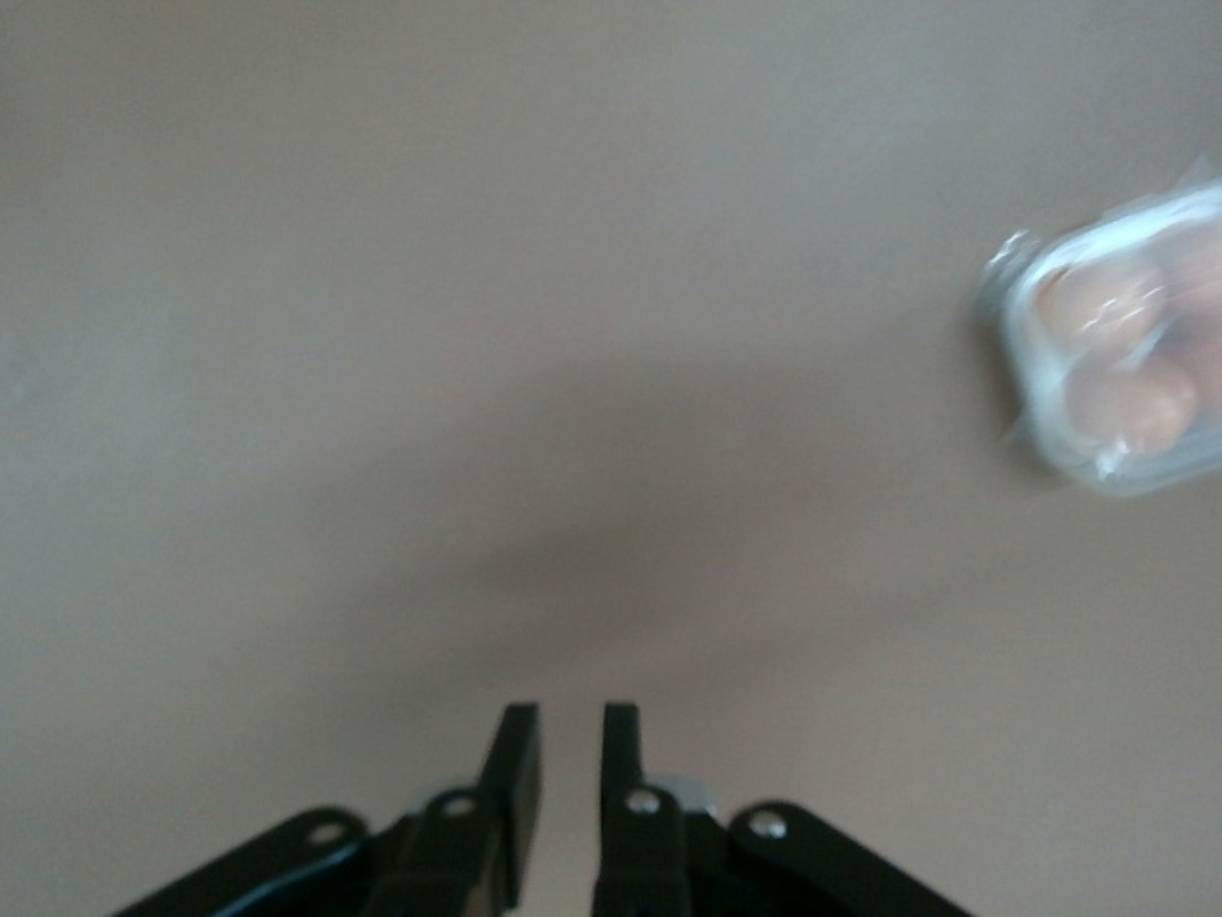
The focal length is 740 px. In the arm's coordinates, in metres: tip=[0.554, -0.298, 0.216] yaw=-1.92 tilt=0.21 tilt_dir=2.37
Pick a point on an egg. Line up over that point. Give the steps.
Egg: at (1131, 411)
Going straight down, the gripper lands at: (633, 470)
Offset right in the picture ≈ 0.222 m
Offset up in the picture ≈ 0.034 m
Picture right, in the arm's axes = (cos(yaw), sin(yaw)) = (cos(-1.92), sin(-1.92)) = (-0.342, -0.940)
Picture up, in the arm's axes = (-sin(yaw), cos(yaw)) = (0.940, -0.342)
Move = offset right × picture right + offset up × picture up = 0.222 × (-0.342, -0.940) + 0.034 × (0.940, -0.342) = (-0.044, -0.220) m
Target = tip + move = (0.554, -0.298) + (-0.044, -0.220) = (0.510, -0.518) m
Length of the move = √((-0.044)² + (-0.220)²) = 0.224 m
Lined up already (within 0.02 m)? 0.224 ≥ 0.02, so no
